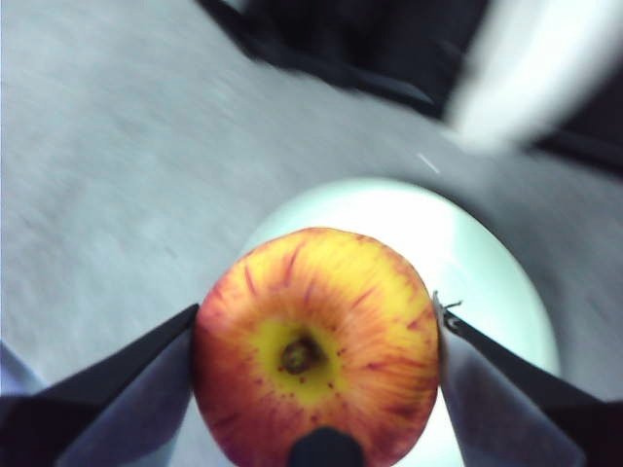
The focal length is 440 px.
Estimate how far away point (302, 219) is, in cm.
30.6
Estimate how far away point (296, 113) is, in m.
0.349
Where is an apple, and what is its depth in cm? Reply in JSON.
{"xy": [314, 338], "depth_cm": 10.6}
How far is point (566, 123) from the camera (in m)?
0.268
